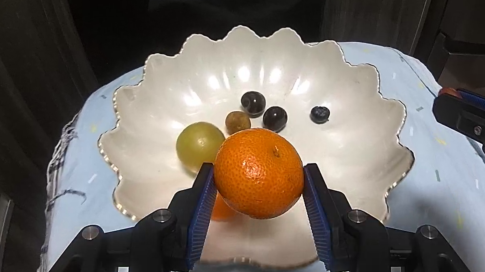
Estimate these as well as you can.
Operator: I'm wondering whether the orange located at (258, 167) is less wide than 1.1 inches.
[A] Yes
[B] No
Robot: B
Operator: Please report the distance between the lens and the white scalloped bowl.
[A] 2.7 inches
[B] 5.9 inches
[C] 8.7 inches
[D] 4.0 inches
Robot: C
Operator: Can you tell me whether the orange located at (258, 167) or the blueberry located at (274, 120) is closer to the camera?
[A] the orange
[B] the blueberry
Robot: A
